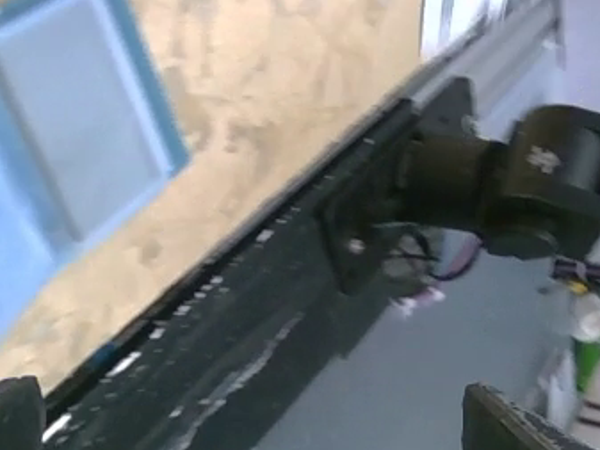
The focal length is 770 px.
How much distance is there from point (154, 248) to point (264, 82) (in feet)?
0.370

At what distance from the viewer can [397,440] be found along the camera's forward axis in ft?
1.972

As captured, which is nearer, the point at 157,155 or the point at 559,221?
the point at 157,155

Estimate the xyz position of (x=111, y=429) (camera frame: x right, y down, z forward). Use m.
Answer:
(-0.091, 0.099, 0.362)

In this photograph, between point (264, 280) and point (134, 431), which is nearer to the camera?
point (134, 431)

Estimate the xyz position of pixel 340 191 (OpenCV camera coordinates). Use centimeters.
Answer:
(2.5, -2.0, 47.7)

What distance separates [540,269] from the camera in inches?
31.49

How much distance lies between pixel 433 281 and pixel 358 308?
105mm

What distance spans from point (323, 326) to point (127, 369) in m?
0.159

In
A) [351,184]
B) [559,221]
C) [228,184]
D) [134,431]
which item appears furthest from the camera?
[351,184]

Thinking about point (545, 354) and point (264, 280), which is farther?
point (545, 354)

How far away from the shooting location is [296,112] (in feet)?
1.469

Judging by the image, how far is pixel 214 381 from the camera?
41.7cm

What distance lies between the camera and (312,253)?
18.60 inches

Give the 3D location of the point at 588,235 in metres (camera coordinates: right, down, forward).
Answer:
(0.162, 0.006, 0.432)

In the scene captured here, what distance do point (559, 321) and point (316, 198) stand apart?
1.689 feet

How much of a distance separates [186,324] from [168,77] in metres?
0.125

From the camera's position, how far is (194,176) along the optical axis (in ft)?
1.273

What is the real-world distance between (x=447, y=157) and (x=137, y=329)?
237 millimetres

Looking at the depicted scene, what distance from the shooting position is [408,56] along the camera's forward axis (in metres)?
0.537

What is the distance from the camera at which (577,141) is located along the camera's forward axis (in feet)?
1.459

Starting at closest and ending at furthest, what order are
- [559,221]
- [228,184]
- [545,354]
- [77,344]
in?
[77,344] → [228,184] → [559,221] → [545,354]

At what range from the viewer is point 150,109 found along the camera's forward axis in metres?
0.348
